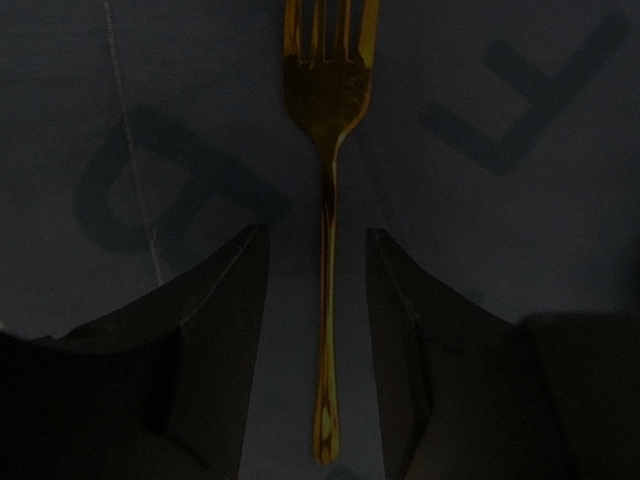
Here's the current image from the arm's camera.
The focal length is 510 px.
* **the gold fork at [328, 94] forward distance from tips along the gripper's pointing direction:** 2.1 cm
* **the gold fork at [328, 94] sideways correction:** right 0.4 cm
